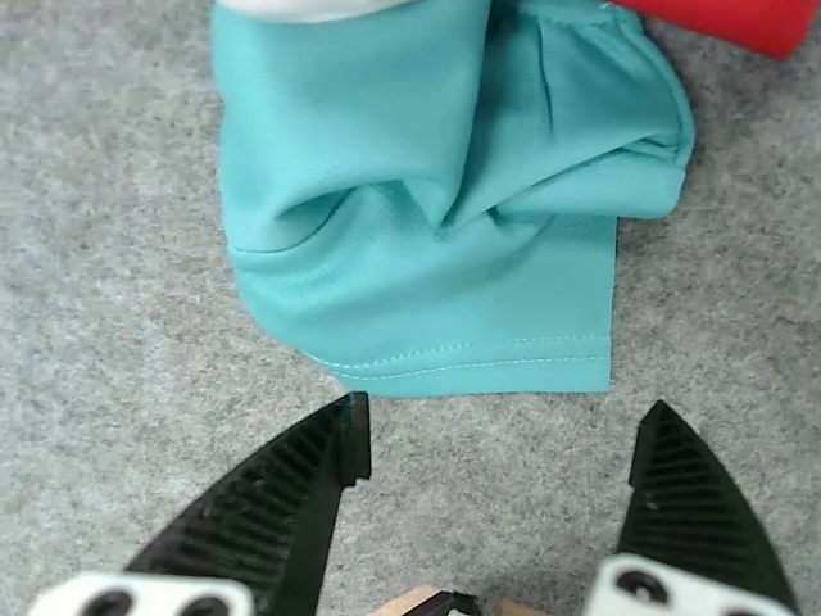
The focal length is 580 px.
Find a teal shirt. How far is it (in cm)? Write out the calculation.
Pixel: (435, 220)
Opposite edges: (222, 198), (679, 198)
Size in the image = 679 − 222 = 457 px
Actual size ≈ 10.8 cm
Distance = focal length × actual size ÷ size in the image = 580 × 10.8 ÷ 457 = 13.7 cm
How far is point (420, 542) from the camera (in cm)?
20.0
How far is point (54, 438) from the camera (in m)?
0.194
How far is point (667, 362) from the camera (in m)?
0.180
